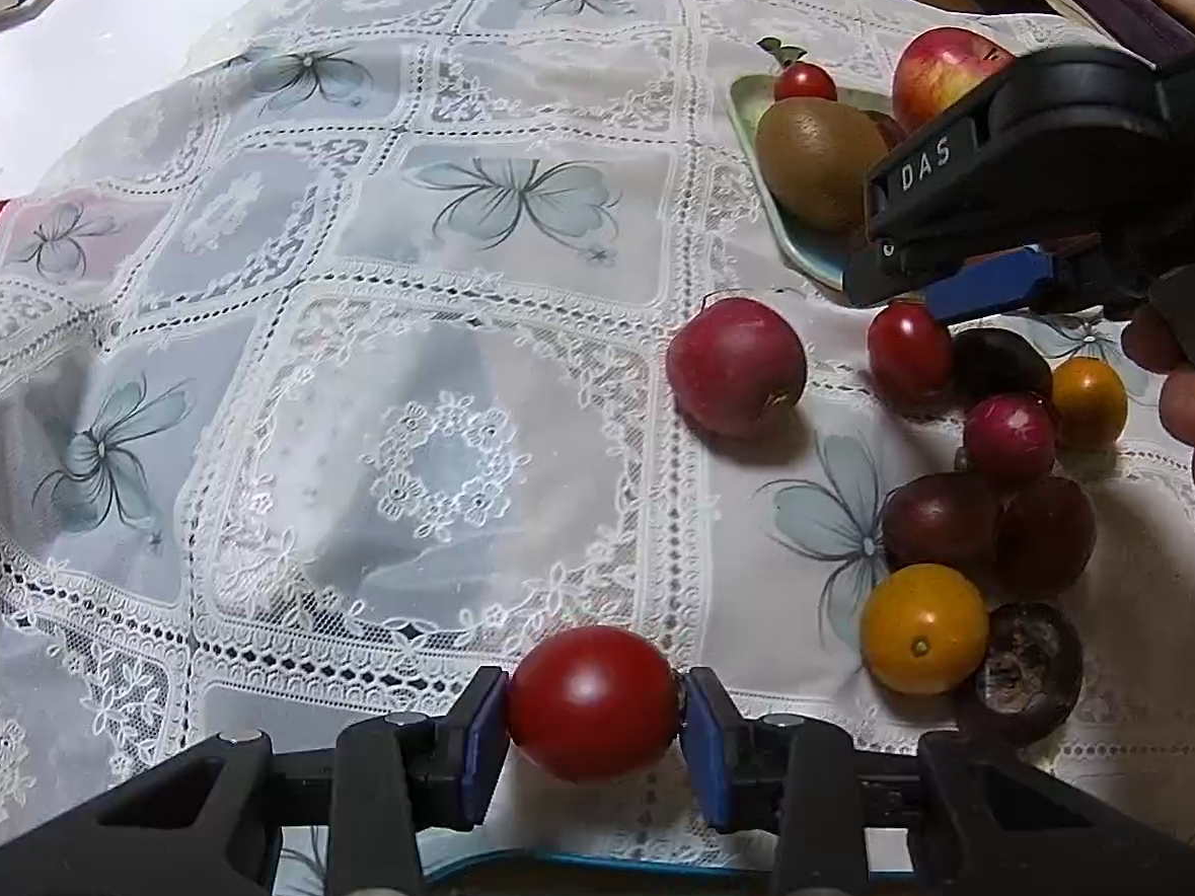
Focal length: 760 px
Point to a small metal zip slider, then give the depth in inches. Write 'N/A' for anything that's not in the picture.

N/A

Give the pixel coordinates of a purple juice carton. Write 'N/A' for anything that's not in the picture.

N/A

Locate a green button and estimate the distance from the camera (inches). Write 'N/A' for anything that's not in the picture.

N/A

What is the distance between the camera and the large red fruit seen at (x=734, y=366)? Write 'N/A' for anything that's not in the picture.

8 inches.

